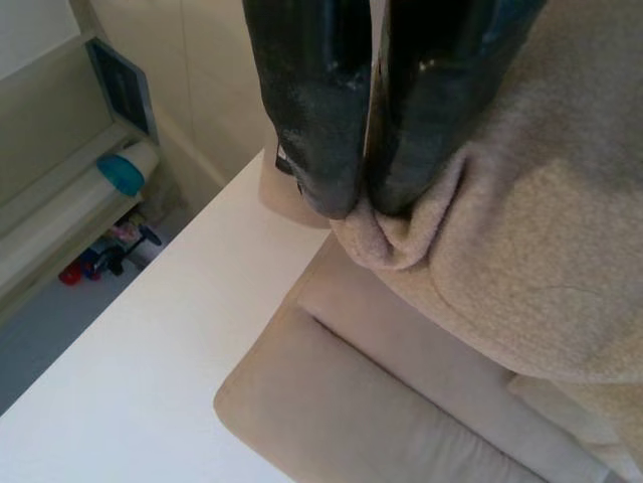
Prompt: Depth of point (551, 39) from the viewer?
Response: 84 millimetres

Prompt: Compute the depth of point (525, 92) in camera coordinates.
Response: 75 millimetres

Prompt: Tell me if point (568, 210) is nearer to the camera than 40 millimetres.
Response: nope

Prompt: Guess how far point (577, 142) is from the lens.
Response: 75 millimetres

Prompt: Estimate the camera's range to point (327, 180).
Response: 73 millimetres

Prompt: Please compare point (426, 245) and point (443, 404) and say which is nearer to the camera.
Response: point (426, 245)

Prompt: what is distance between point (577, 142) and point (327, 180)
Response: 47 millimetres

